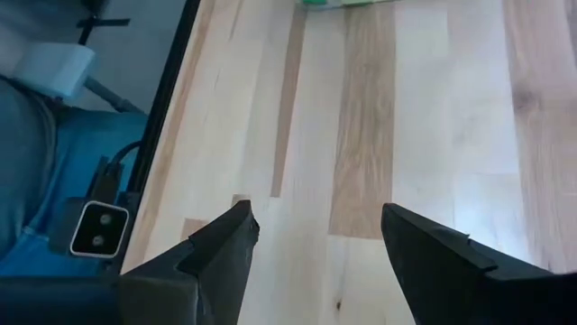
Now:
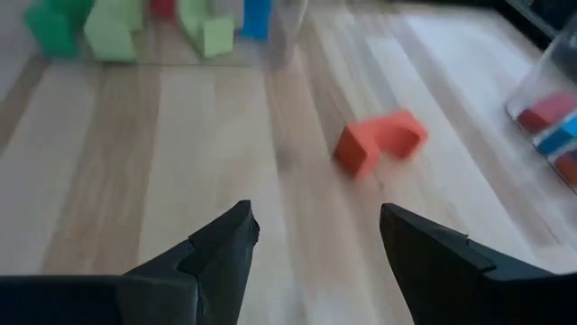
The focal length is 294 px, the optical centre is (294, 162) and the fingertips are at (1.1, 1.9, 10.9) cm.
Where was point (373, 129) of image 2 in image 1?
out of view
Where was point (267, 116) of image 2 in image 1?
[505, 51]
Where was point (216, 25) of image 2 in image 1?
out of view
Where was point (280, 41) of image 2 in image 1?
out of view
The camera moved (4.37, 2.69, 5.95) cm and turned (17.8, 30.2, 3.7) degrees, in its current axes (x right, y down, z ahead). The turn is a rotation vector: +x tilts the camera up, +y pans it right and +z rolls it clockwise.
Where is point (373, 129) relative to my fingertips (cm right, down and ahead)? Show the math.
Same point in image 1: out of view, so can't triangulate
Estimated depth ≈ 21.6 cm
Right of the camera = (x - centre x) · depth / focal length = (373 - 294) · 21.6 / 294 = 5.8 cm
Down from the camera = (y - centre y) · depth / focal length = (129 - 162) · 21.6 / 294 = -2.4 cm
Offset = (right, down, depth) - fingertips = (5.8, -2.4, 21.6) - (1.1, 1.9, 10.9) = (4.7, -4.3, 10.7) cm
Between the fingers? no
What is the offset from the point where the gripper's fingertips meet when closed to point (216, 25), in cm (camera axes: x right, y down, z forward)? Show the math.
Same point in image 1: out of view, so can't triangulate
Estimated depth ≈ 26.8 cm
Right of the camera = (x - centre x) · depth / focal length = (216 - 294) · 26.8 / 294 = -7.1 cm
Down from the camera = (y - centre y) · depth / focal length = (25 - 162) · 26.8 / 294 = -12.5 cm
Offset = (right, down, depth) - fingertips = (-7.1, -12.5, 26.8) - (1.1, 1.9, 10.9) = (-8.2, -14.4, 15.9) cm
Between the fingers? no
